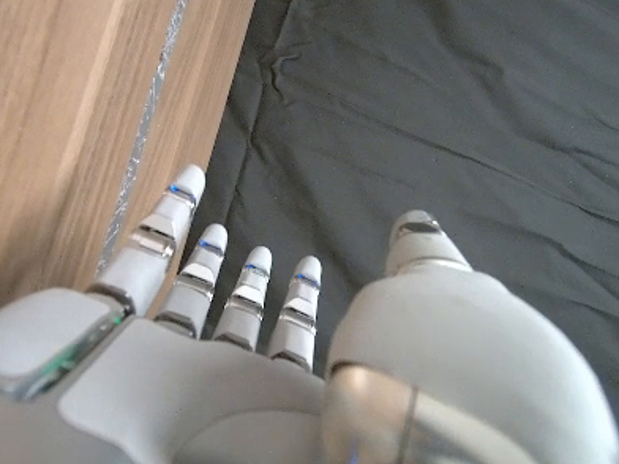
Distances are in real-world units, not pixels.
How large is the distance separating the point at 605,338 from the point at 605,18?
1.833 ft

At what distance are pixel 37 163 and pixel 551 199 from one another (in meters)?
0.763

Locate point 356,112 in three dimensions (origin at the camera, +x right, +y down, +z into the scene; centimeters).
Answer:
(7.2, -18.0, 61.3)

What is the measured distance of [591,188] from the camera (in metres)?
0.713

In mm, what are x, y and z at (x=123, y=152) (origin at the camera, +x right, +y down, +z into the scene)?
(-129, -51, 231)

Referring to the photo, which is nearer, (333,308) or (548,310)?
(333,308)

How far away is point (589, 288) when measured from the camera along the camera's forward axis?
0.673 metres

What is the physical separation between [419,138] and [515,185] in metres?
0.187

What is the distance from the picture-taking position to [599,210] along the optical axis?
2.325ft

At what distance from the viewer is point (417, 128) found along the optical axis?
2.094 feet

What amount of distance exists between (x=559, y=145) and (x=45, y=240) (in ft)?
2.645

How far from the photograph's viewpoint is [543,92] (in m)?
0.721

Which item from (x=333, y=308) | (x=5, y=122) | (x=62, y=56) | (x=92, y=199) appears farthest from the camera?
(x=333, y=308)

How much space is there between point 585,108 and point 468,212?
31.2 centimetres

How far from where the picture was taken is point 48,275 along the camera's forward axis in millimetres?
171

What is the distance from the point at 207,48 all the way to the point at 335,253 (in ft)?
1.041

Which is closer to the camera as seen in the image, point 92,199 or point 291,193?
point 92,199

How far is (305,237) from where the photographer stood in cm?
55.2

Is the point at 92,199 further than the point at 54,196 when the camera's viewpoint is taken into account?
Yes

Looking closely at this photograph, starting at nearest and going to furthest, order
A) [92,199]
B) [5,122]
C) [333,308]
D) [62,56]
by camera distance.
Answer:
1. [5,122]
2. [62,56]
3. [92,199]
4. [333,308]

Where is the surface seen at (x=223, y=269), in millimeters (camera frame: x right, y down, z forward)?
(-131, 52, 511)

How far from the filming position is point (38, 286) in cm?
16.5

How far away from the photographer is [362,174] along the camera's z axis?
59.6 cm
